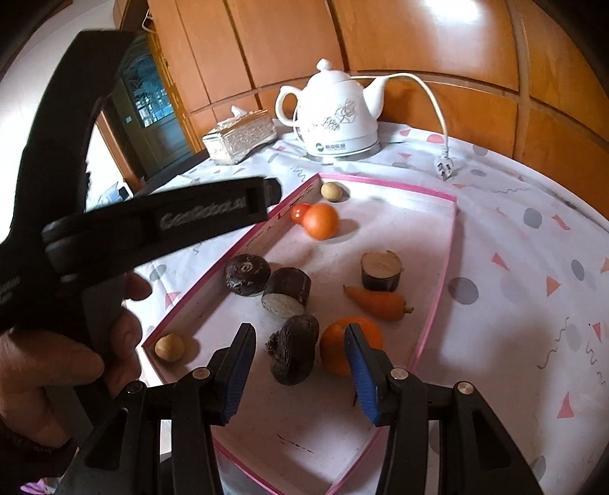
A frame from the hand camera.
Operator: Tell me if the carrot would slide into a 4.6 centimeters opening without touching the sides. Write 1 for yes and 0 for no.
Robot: 1
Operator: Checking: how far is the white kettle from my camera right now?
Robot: 32.1 centimeters
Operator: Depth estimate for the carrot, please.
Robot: 15.7 centimeters
